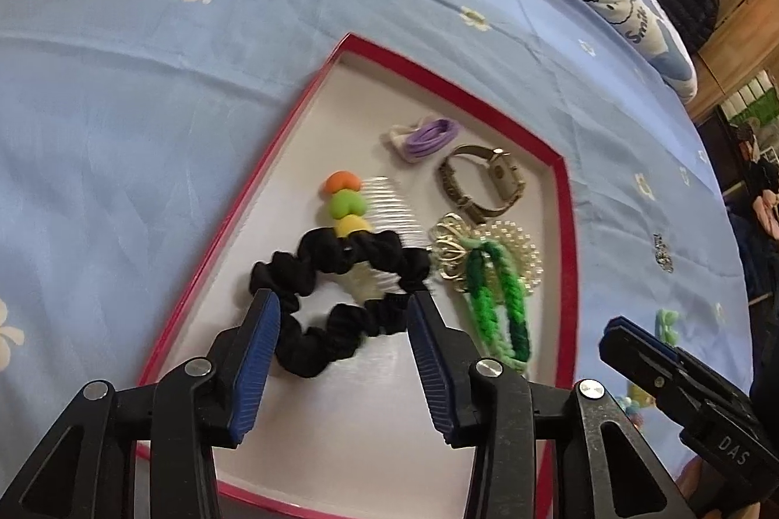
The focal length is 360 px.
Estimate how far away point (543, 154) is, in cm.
27.4
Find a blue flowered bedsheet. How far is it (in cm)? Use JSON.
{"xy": [83, 123], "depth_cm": 17.1}
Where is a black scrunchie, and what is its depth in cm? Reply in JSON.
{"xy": [306, 352], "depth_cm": 14.1}
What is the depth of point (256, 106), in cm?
21.8
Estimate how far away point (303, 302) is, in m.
0.170
